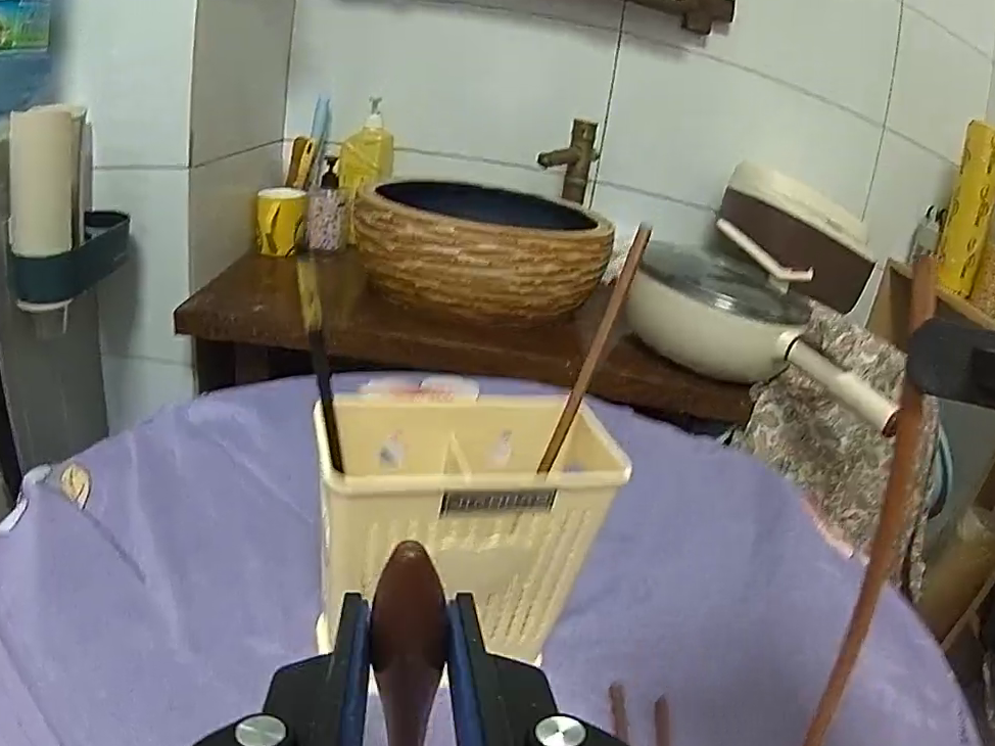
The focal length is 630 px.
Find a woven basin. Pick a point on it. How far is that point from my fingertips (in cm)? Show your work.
Where the fingertips would meet: at (404, 614), depth ≈ 13.1 cm
Woven basin: at (447, 247), depth ≈ 74.3 cm
Ahead = object depth - fingertip depth = 74.3 - 13.1 = 61.2 cm
Right of the fingertips ≈ 5.3 cm
Down from the fingertips ≈ -28.4 cm
Straight-line distance = √(ahead² + right² + down²) = √(61.2² + 5.3² + (-28.4)²) = 67.7 cm
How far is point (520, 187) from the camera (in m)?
1.087
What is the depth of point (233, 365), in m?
0.949
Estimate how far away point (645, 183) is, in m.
1.046
